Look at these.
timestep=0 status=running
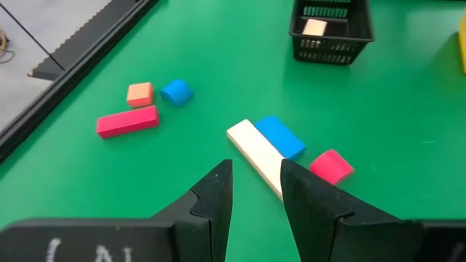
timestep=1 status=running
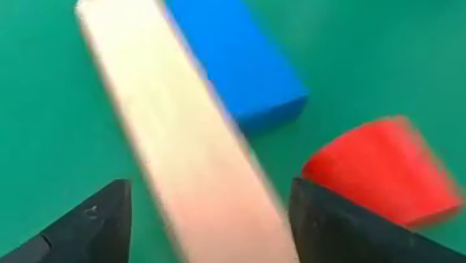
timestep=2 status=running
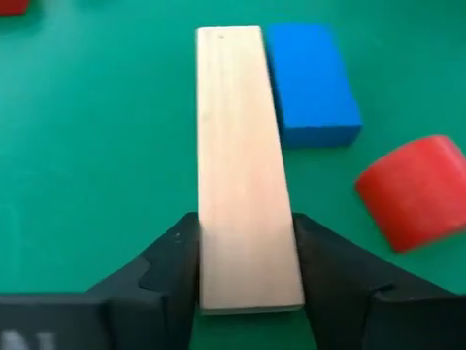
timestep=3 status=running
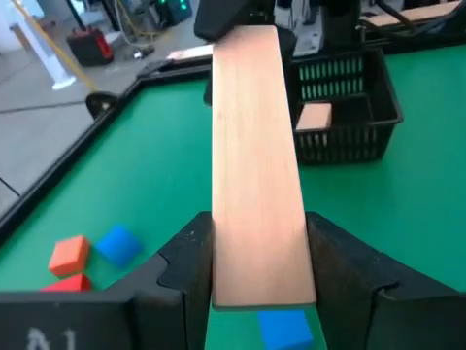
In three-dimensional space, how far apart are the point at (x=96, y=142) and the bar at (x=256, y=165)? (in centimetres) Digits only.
44

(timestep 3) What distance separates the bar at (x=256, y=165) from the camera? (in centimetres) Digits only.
11

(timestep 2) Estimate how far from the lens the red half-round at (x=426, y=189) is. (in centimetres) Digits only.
10

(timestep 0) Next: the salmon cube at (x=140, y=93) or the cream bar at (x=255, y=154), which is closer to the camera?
cream bar

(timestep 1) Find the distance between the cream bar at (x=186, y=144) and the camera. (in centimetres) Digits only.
12

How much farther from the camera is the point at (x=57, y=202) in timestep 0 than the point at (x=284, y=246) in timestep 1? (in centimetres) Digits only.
14

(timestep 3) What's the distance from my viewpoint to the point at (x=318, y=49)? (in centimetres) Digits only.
48

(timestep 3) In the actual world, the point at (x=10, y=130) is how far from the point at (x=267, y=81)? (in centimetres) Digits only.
395

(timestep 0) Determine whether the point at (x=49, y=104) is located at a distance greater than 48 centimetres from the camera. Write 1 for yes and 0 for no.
0

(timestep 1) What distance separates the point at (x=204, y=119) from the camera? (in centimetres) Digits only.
13

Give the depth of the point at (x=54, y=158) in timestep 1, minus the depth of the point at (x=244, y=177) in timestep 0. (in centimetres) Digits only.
-13

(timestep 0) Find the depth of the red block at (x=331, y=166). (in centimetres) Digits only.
24

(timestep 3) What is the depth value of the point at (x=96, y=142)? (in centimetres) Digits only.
49

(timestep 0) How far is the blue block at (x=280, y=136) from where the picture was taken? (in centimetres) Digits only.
27

